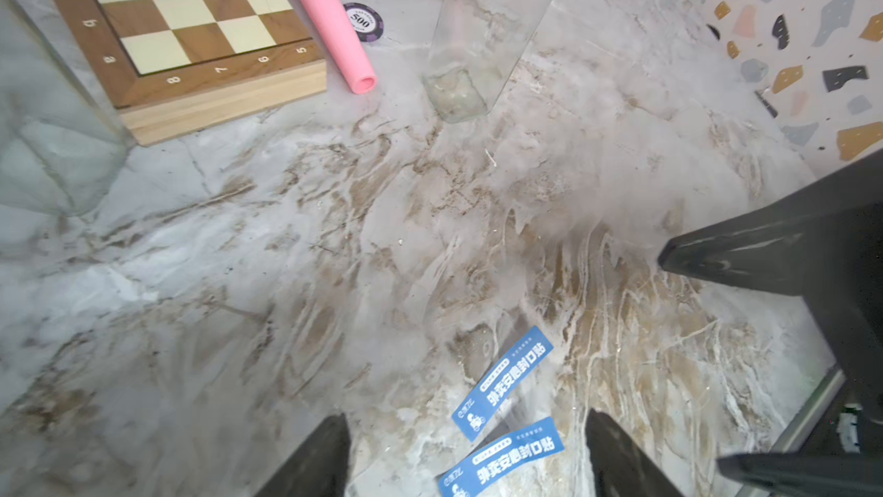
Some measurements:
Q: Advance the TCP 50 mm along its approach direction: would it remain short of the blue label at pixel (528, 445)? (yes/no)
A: Yes.
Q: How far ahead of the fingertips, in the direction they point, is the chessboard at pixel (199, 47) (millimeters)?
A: 177 mm.
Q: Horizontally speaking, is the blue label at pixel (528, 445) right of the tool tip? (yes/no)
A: Yes.
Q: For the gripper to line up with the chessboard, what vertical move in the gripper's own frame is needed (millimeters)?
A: 88 mm up.
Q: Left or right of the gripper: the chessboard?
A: That's left.
